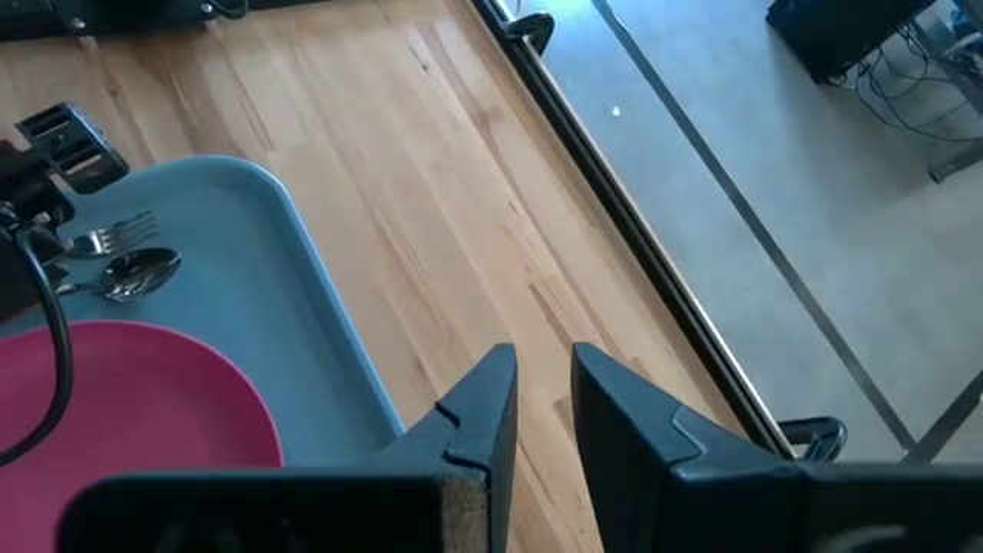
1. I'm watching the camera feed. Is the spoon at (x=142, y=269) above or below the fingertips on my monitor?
Above
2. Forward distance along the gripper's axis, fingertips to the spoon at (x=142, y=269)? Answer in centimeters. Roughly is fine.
27 centimeters
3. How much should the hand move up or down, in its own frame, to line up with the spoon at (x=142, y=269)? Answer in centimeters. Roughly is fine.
Down: 8 centimeters
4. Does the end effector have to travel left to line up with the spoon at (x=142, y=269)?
Yep
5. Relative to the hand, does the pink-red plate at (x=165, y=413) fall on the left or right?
Left
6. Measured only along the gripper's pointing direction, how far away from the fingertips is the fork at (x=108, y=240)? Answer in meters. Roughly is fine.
0.29 meters
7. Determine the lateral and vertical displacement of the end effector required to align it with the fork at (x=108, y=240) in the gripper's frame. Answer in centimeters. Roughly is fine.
Left: 33 centimeters and down: 6 centimeters
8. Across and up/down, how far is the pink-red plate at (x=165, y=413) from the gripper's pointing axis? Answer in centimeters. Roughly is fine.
Left: 26 centimeters and down: 17 centimeters
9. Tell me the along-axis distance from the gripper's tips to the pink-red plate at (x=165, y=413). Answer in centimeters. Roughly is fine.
21 centimeters
